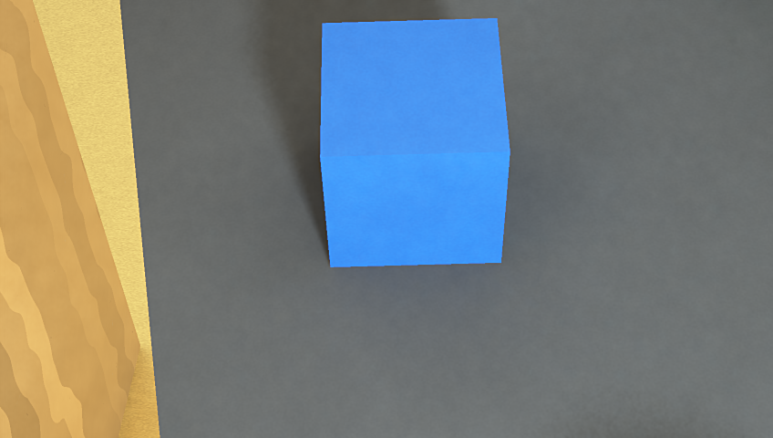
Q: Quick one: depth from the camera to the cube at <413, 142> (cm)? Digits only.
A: 31.0
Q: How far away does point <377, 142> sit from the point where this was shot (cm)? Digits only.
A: 31.0
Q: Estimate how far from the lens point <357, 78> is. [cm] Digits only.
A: 32.3
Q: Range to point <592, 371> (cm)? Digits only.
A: 32.2
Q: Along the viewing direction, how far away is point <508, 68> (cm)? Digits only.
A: 38.4
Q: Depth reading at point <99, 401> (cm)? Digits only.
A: 128.3
